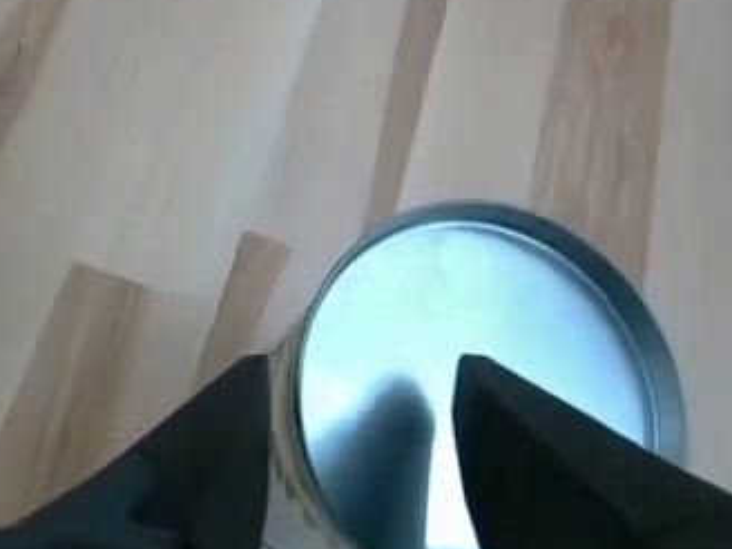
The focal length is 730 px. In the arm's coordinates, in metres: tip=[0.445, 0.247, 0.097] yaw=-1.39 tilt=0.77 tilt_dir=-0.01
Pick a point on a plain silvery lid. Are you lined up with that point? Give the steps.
Plain silvery lid: at (509, 318)
Where the gripper would land if lowered straight down: (368, 393)
Offset right in the image ≈ 0.024 m
Offset up in the image ≈ 0.013 m
Image right, in the arm's axes = (cos(yaw), sin(yaw)) = (cos(-1.39), sin(-1.39)) = (0.180, -0.984)
Image up, in the arm's axes = (-sin(yaw), cos(yaw)) = (0.984, 0.180)
Move = offset right × image right + offset up × image up = 0.024 × (0.180, -0.984) + 0.013 × (0.984, 0.180) = (0.017, -0.021) m
Target = tip + move = (0.445, 0.247) + (0.017, -0.021) = (0.462, 0.226) m
Length of the move = √(0.017² + (-0.021)²) = 0.027 m
Lined up (within 0.02 m)? 0.027 ≥ 0.02, so no
